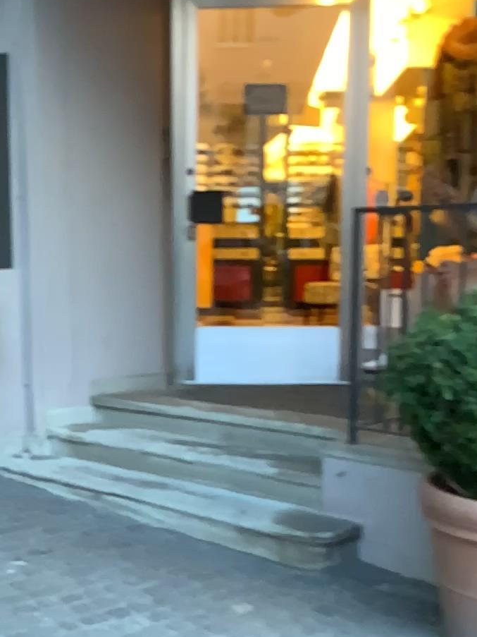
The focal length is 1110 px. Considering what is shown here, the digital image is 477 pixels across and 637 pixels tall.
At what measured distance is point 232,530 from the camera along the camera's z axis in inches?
166

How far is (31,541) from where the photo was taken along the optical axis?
13.5 feet

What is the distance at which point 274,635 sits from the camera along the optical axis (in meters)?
3.28

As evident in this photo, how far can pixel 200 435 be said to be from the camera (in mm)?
4759

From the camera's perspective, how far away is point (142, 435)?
4.91m

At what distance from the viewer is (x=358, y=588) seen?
3719mm

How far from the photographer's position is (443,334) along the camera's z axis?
301 cm

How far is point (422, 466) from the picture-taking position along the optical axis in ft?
10.6

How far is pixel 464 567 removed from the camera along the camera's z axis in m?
3.09
